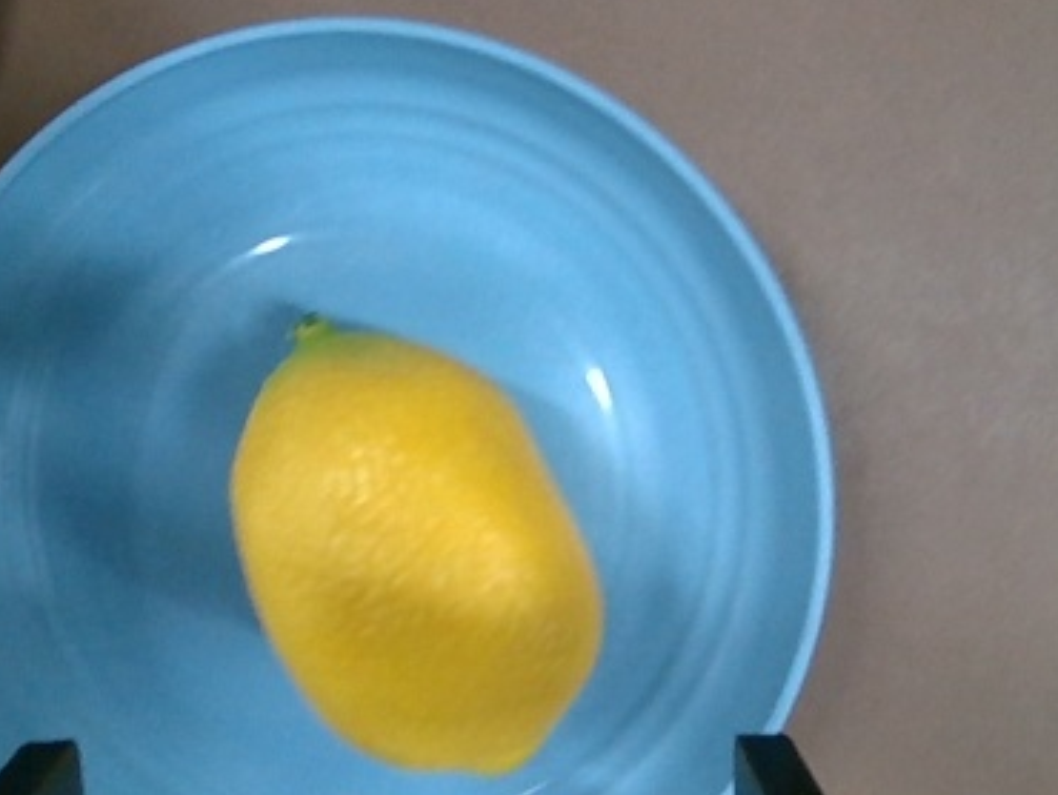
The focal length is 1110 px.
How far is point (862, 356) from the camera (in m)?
0.236
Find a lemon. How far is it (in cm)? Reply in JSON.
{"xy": [416, 561], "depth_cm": 18.2}
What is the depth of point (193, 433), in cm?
24.1
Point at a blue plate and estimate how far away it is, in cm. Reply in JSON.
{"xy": [416, 181], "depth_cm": 23.0}
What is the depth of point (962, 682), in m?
0.237
